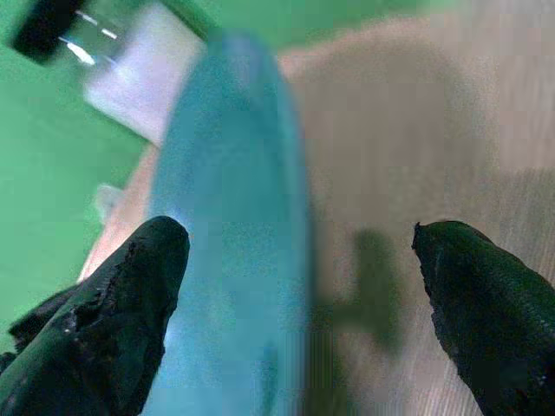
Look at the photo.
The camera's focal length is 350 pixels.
Give the depth of pixel (166, 33) relative to the camera.
(A) 0.29 meters (B) 0.17 meters
A

How far from the camera would you say pixel (101, 275) is?
(A) 0.04 meters (B) 0.07 meters
B

Figure out whether pixel (473, 73) or pixel (17, 74) is nearer the camera.
(A) pixel (473, 73) (B) pixel (17, 74)
A

What's the camera's distance to pixel (545, 259)?
(A) 0.19 meters (B) 0.13 meters (C) 0.08 meters (D) 0.06 meters
B

So is pixel (538, 126) further from the camera than 0.09 meters, would you say?
(A) Yes (B) No
A

Guess how far pixel (423, 135) is from the lens.
(A) 0.18 meters (B) 0.04 meters (C) 0.02 meters (D) 0.08 meters
A

Measure pixel (538, 126) to pixel (166, 33), straight line.
(A) 1.15 meters (B) 0.27 meters (C) 0.55 meters (D) 2.40 meters
B

